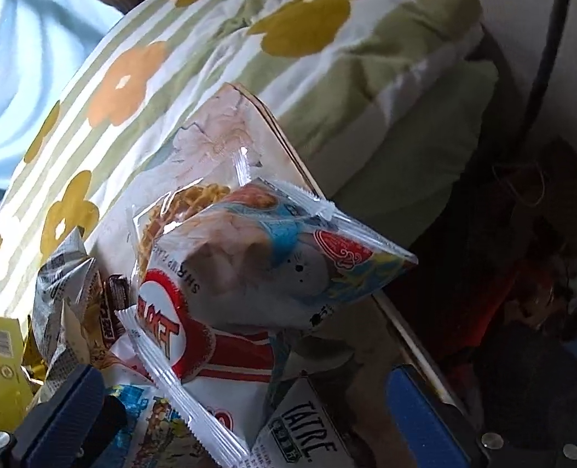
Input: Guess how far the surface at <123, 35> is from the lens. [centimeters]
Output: Approximately 80.0 cm.
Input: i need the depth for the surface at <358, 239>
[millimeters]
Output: Approximately 136 mm.
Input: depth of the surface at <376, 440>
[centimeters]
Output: Approximately 15.1 cm.
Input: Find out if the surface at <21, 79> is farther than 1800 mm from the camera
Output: No.
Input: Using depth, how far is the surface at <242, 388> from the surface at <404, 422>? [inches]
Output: Approximately 2.3 in.
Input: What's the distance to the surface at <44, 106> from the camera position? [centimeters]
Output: Approximately 109.7 cm.
